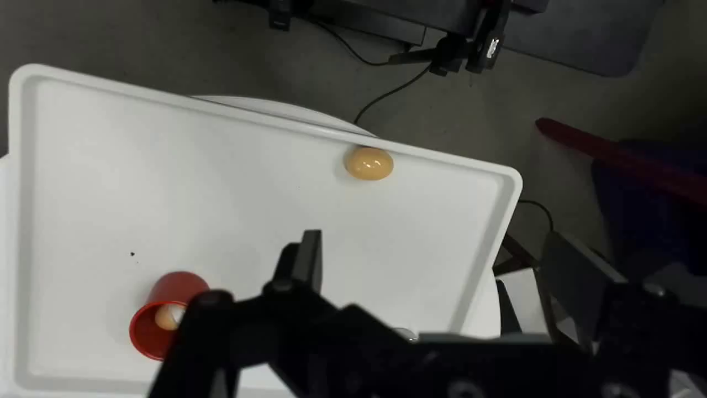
- estimated width of the brown egg at [369, 161]: 43 millimetres.
